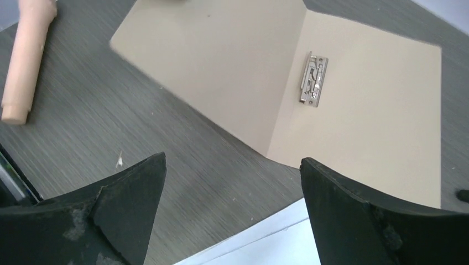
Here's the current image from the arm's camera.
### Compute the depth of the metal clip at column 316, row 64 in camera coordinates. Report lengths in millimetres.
407

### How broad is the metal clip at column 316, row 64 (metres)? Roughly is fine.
0.03

